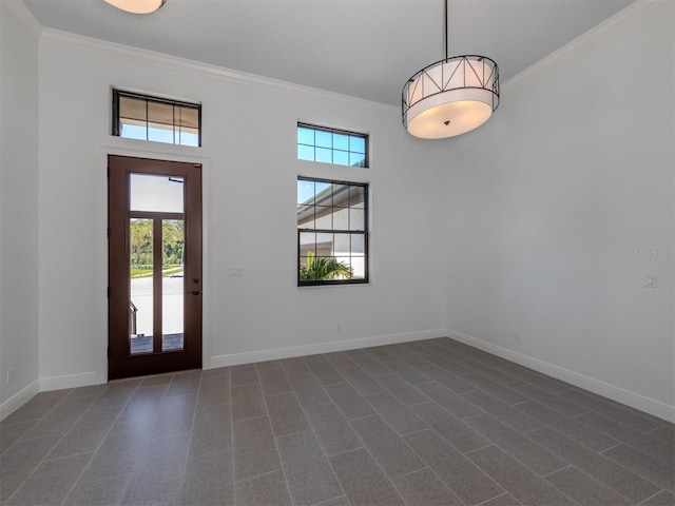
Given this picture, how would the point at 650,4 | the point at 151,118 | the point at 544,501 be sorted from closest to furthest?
the point at 544,501
the point at 650,4
the point at 151,118

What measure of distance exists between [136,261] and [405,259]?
3.51 metres

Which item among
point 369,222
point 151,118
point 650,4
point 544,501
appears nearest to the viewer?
point 544,501

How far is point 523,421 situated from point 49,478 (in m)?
3.36

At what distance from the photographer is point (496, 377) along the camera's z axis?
3.19 metres

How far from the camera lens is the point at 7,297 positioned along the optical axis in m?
2.45

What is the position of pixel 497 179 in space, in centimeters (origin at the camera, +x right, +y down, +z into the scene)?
(214, -98, 386)

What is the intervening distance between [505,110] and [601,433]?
356cm

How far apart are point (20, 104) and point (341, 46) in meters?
3.05

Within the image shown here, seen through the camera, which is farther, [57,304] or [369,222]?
[369,222]

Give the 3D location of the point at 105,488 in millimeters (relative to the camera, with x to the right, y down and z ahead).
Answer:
(-1364, 1389, 1703)

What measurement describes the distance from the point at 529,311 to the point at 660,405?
126cm

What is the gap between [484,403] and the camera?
8.72 ft

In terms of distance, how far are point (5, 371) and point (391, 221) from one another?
435 centimetres

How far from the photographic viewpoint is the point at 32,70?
2748 mm

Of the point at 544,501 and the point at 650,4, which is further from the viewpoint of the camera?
the point at 650,4

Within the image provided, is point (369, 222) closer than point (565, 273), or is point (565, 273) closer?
point (565, 273)

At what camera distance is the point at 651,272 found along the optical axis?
249 centimetres

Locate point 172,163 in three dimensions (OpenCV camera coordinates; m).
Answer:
(-1.88, -1.02, 3.29)

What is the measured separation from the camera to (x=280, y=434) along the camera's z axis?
221cm

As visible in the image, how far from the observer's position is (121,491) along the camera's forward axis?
1.68 m

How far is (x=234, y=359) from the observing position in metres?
3.53

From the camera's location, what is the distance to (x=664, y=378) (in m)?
2.42
